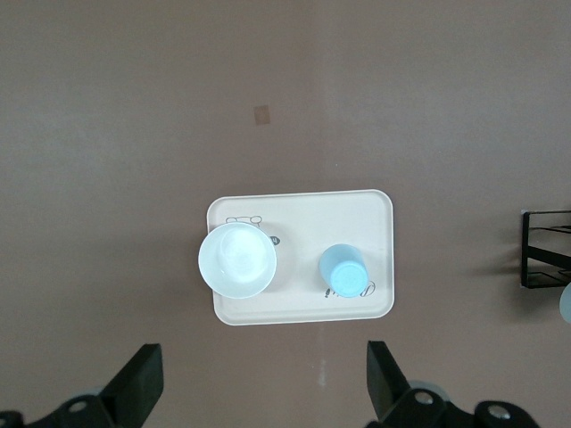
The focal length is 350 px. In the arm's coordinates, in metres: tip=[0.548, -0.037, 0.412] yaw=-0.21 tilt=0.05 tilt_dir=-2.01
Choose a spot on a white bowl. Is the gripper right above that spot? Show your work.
White bowl: pixel (238, 259)
Spot straight below the gripper: (284, 222)
Gap right in the image ≈ -0.077 m
Gap up in the image ≈ -0.058 m
Image right, in the arm's axes = (cos(yaw), sin(yaw)) = (cos(-0.21), sin(-0.21)) = (0.978, -0.208)
Image up, in the arm's axes = (-sin(yaw), cos(yaw)) = (0.208, 0.978)
Move = gap right × image right + gap up × image up = -0.077 × (0.978, -0.208) + (-0.058) × (0.208, 0.978) = (-0.087, -0.041) m
New position = tip + move = (0.548, -0.037) + (-0.087, -0.041) = (0.461, -0.078) m
Length of the move = √((-0.087)² + (-0.041)²) = 0.096 m
Lined up (within 0.02 m)? 0.096 ≥ 0.02, so no
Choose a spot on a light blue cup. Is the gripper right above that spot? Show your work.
Light blue cup: pixel (343, 268)
Spot straight below the gripper: (284, 222)
Gap right in the image ≈ 0.083 m
Gap up in the image ≈ -0.056 m
Image right, in the arm's axes = (cos(yaw), sin(yaw)) = (cos(-0.21), sin(-0.21)) = (0.978, -0.208)
Image up, in the arm's axes = (-sin(yaw), cos(yaw)) = (0.208, 0.978)
Move = gap right × image right + gap up × image up = 0.083 × (0.978, -0.208) + (-0.056) × (0.208, 0.978) = (0.070, -0.072) m
New position = tip + move = (0.548, -0.037) + (0.070, -0.072) = (0.618, -0.109) m
Length of the move = √(0.070² + (-0.072)²) = 0.100 m
Lined up (within 0.02 m)? 0.100 ≥ 0.02, so no
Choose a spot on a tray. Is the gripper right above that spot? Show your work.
Tray: pixel (303, 209)
Spot straight below the gripper: (284, 222)
Gap right in the image ≈ 0.031 m
Gap up in the image ≈ 0.022 m
Image right, in the arm's axes = (cos(yaw), sin(yaw)) = (cos(-0.21), sin(-0.21)) = (0.978, -0.208)
Image up, in the arm's axes = (-sin(yaw), cos(yaw)) = (0.208, 0.978)
Move = gap right × image right + gap up × image up = 0.031 × (0.978, -0.208) + 0.022 × (0.208, 0.978) = (0.035, 0.015) m
New position = tip + move = (0.548, -0.037) + (0.035, 0.015) = (0.583, -0.022) m
Length of the move = √(0.035² + 0.015²) = 0.038 m
Lined up (within 0.02 m)? 0.038 ≥ 0.02, so no
